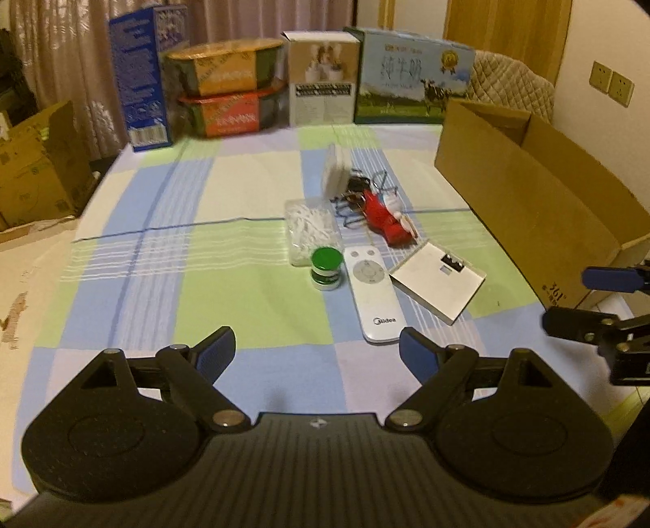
which nearer point (443,17) vs point (351,469): point (351,469)
point (438,333) depth value: 27.0 centimeters
point (527,259) depth from viewpoint: 30.9 centimeters
point (105,75) distance to camera: 106.0 centimeters
greater camera distance (point (153,155), point (485,46)): point (485,46)
dist point (438,333) to point (443,17): 78.8 centimeters
